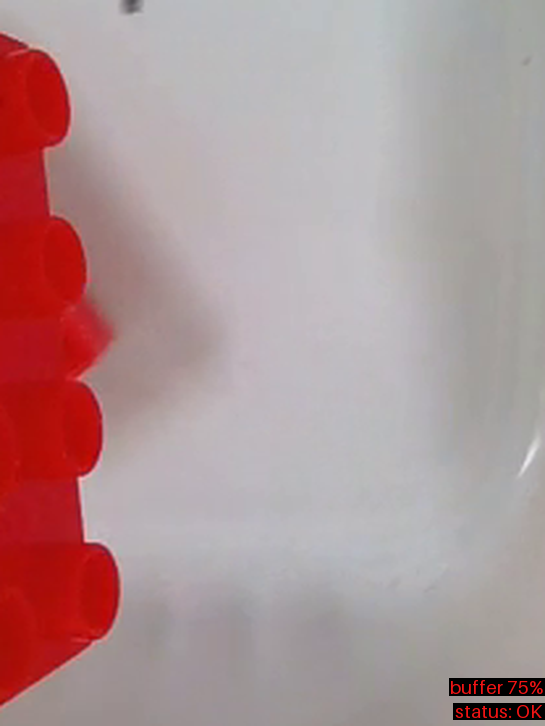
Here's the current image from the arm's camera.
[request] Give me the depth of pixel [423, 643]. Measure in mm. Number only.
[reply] 168
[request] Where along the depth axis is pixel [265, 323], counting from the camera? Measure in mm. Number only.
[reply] 184
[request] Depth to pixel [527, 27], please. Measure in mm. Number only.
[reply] 171
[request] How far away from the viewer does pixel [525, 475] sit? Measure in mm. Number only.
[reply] 183
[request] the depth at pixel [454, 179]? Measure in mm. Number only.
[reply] 177
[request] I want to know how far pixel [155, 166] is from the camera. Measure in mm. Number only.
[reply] 179
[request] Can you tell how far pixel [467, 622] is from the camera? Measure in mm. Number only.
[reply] 169
